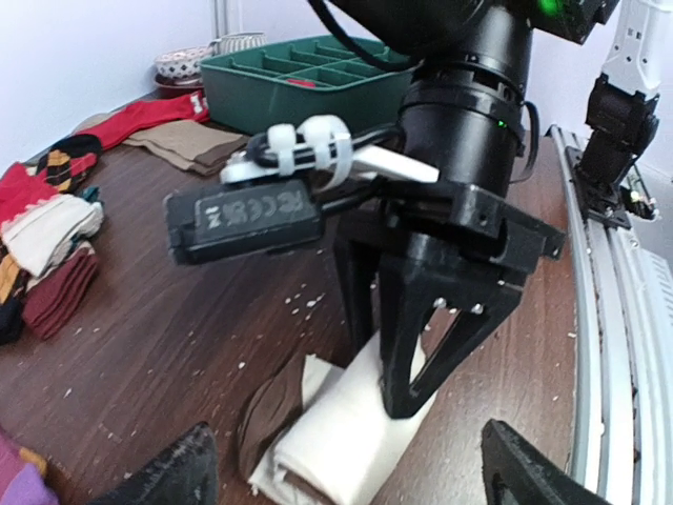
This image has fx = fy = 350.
Operator: The spot at (596, 318) is how far from the camera (centimeters)?
Robot: 23 cm.
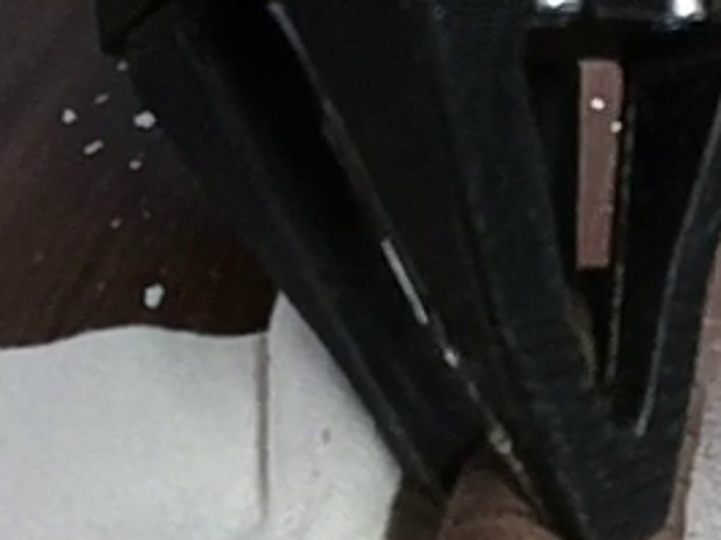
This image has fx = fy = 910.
Operator: The spot at (39, 284) is how far from the camera (centimeters)?
Robot: 15 cm.
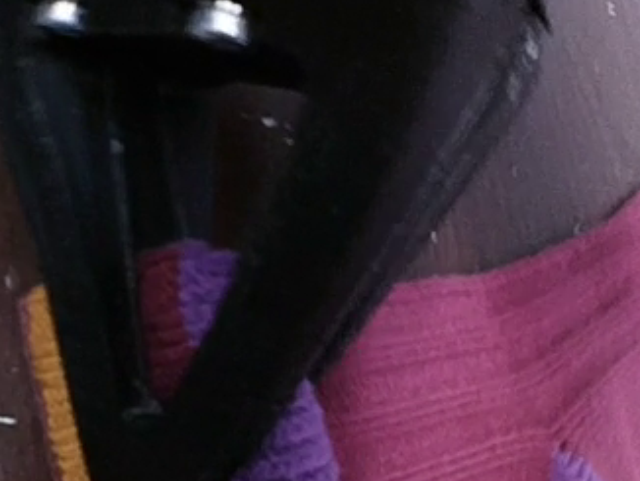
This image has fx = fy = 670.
Operator: The spot at (533, 132) is how far from the camera (centimeters)?
Robot: 19 cm.
